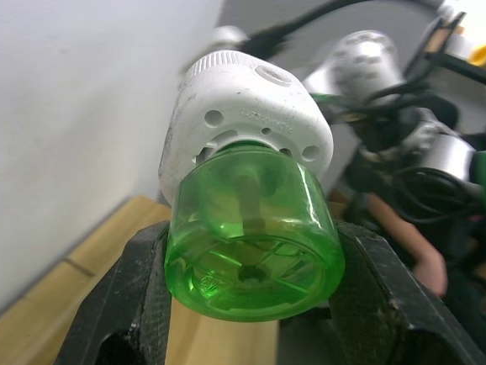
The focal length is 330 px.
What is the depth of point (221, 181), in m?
0.084
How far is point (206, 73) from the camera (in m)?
0.108
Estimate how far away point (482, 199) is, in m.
0.267
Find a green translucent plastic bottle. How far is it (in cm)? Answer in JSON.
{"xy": [255, 254], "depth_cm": 7.6}
